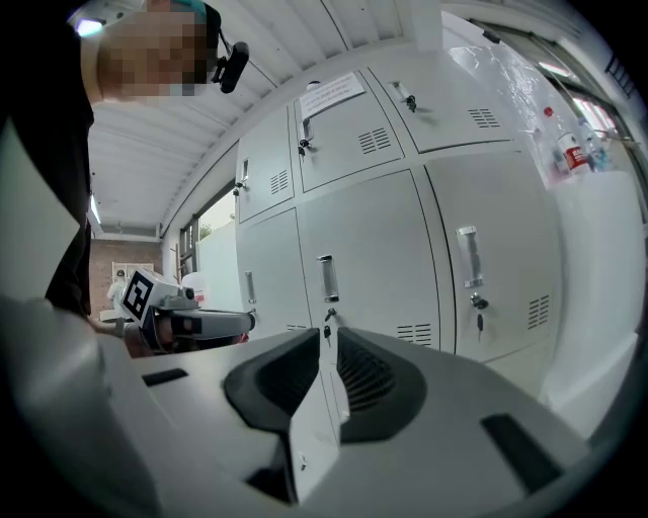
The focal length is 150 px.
Question: If you measured from the camera, would the surface at (350, 364) or the surface at (198, 258) be closer?
Answer: The surface at (350, 364).

Question: What's the distance to the surface at (287, 286) from the camera position?
Answer: Approximately 40.7 cm.

Question: What's the range from the camera to the surface at (306, 127)?
Answer: Approximately 39.7 cm.

Question: How far is the surface at (337, 394) from where the picture was taken?
Answer: Approximately 33.5 cm.

Question: What's the camera's distance to the surface at (227, 227)?
Answer: Approximately 188.9 cm.

Question: What distance is the surface at (250, 165) from the camera at?
Answer: Approximately 50.8 cm.

